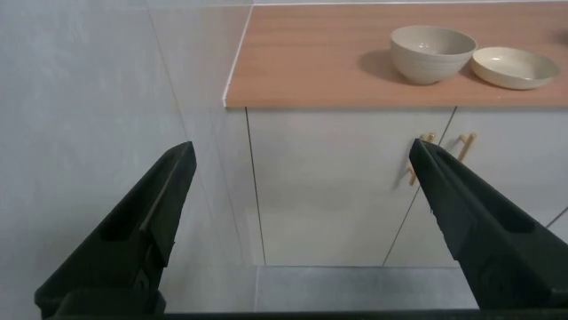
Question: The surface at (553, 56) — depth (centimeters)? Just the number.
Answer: 67.2

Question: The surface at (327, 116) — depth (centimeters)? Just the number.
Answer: 52.7

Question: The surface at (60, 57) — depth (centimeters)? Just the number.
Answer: 13.9

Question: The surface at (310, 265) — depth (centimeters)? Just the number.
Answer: 98.7

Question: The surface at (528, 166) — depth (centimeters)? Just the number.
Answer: 64.2

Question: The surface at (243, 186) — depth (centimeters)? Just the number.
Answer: 66.6

